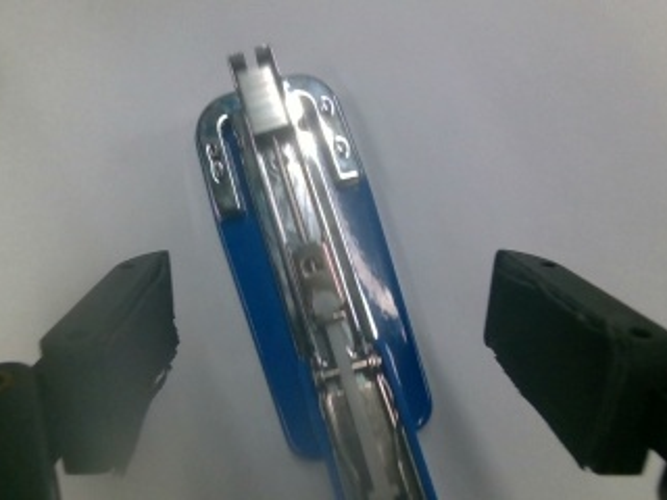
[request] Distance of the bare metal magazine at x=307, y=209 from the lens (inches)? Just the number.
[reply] 5.5
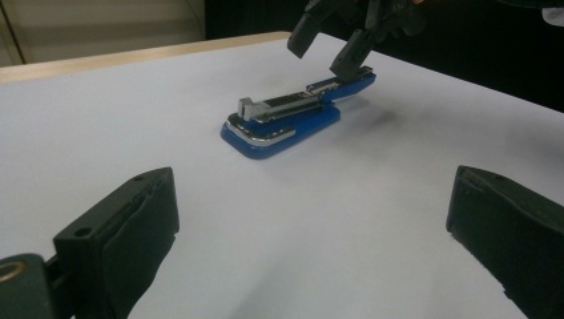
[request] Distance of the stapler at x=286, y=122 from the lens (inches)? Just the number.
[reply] 10.8
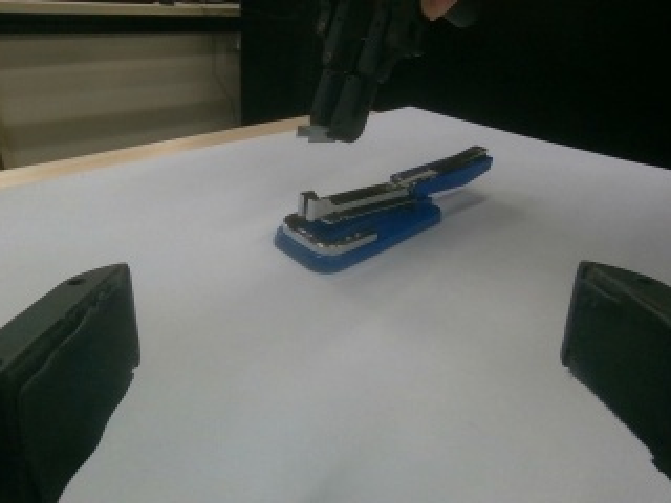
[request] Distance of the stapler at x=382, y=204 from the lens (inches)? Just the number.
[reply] 12.8
